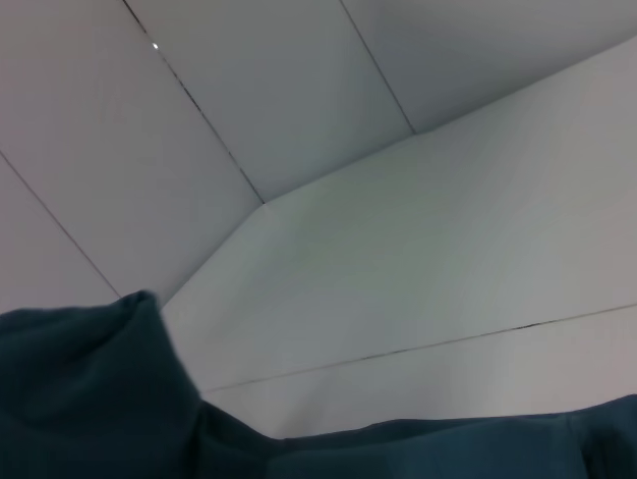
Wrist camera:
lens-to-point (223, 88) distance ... 1169 mm.
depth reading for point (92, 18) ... 1068 mm.
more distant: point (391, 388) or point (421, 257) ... Point (421, 257).
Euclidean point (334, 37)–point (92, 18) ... 416 mm.
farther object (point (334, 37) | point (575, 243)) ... Point (334, 37).
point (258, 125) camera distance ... 1187 mm.
